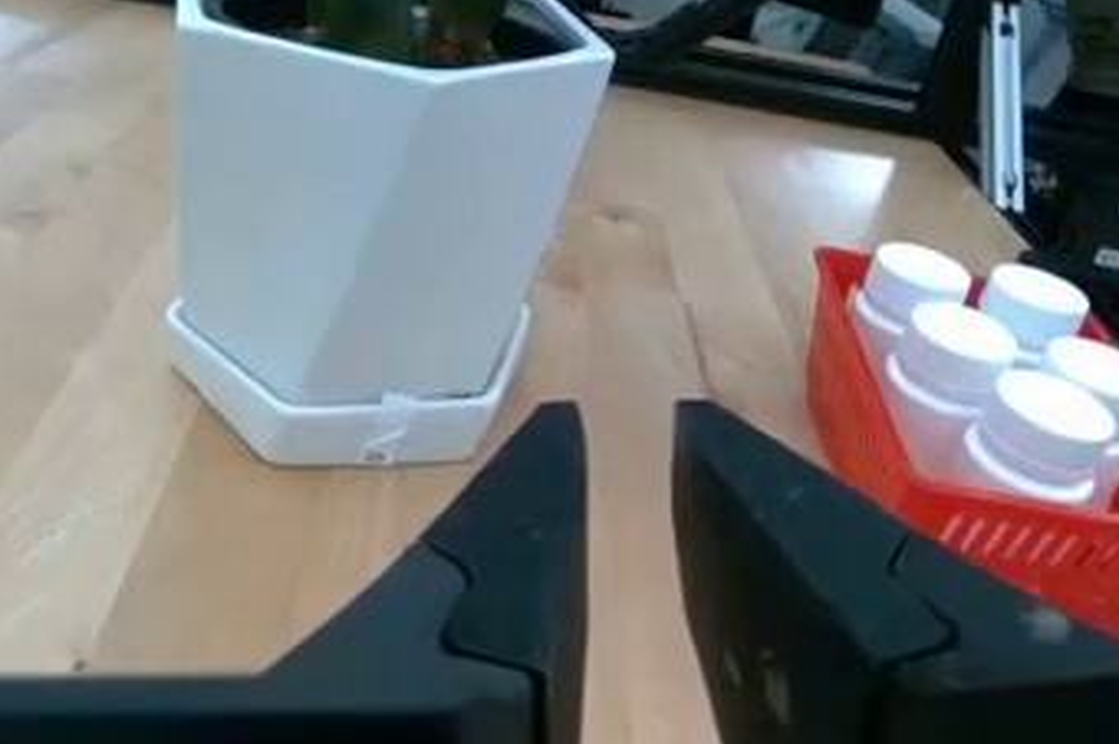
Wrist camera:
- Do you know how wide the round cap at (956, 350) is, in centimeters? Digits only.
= 3.1
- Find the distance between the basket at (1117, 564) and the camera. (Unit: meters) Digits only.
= 0.332
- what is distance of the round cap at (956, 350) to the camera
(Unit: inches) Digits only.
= 13.8
